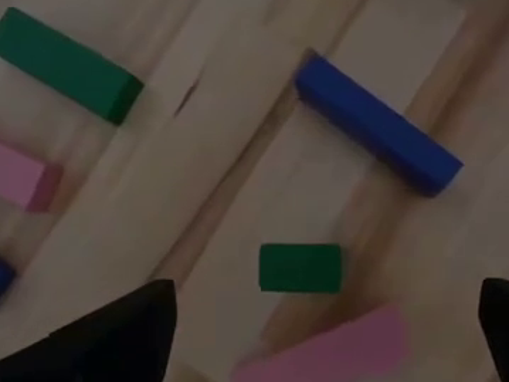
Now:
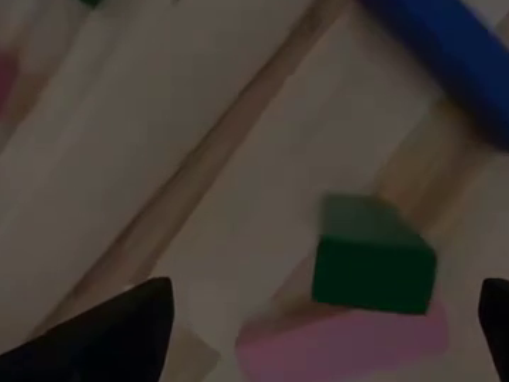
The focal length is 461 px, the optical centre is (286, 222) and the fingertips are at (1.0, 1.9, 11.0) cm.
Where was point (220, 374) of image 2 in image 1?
out of view
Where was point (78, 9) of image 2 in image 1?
[108, 128]
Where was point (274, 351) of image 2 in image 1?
[262, 376]
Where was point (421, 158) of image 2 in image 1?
[365, 210]
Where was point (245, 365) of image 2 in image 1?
out of view
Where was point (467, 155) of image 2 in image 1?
[400, 205]
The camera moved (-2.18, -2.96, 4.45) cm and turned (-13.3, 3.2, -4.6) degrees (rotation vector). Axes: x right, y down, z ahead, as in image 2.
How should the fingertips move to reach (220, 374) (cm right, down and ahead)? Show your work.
Same point in image 1: out of view, so can't triangulate
Depth ≈ 18.8 cm
Right of the camera = (x - centre x) · depth / focal length = (220 - 286) · 18.8 / 461 = -2.7 cm
Down from the camera = (y - centre y) · depth / focal length = (374 - 222) · 18.8 / 461 = 6.2 cm
Offset = (right, down, depth) - fingertips = (-2.7, 6.2, 18.8) - (1.0, 1.9, 11.0) = (-3.7, 4.3, 7.8) cm
Between the fingers? no
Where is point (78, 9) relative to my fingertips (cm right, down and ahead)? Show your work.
Same point in image 1: (108, 128)
Lens distortion: small, but the shift is too small to rely on once the turn is undone
Depth ≈ 16.5 cm
Right of the camera = (x - centre x) · depth / focal length = (78 - 286) · 16.5 / 461 = -7.4 cm
Down from the camera = (y - centre y) · depth / focal length = (9 - 222) · 16.5 / 461 = -7.6 cm
Offset = (right, down, depth) - fingertips = (-7.4, -7.6, 16.5) - (1.0, 1.9, 11.0) = (-8.4, -9.5, 5.5) cm
Between the fingers? no
